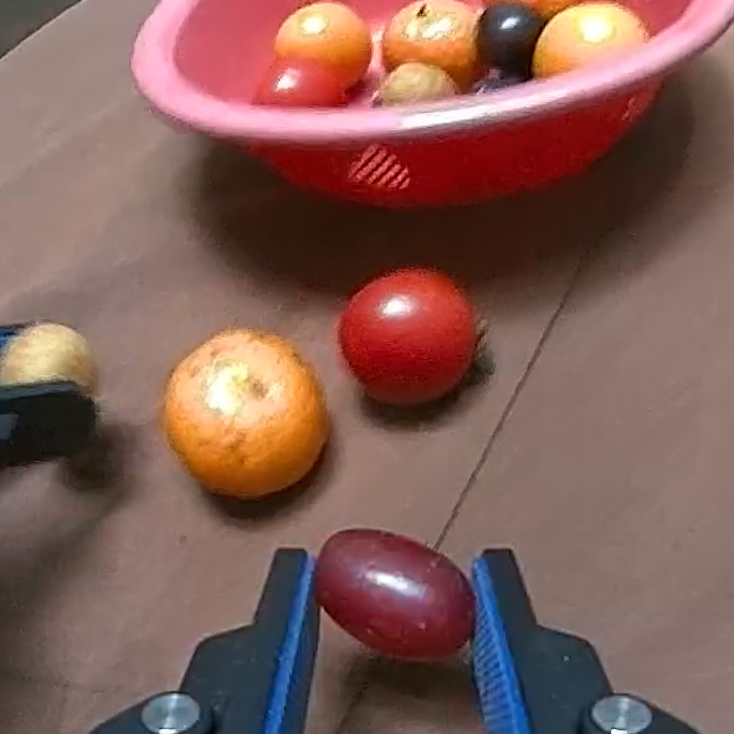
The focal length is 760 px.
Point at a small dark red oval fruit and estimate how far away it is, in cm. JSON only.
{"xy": [390, 591], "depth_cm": 11.3}
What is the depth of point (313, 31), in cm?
25.1
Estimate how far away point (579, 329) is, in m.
0.188
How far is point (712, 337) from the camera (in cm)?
17.8
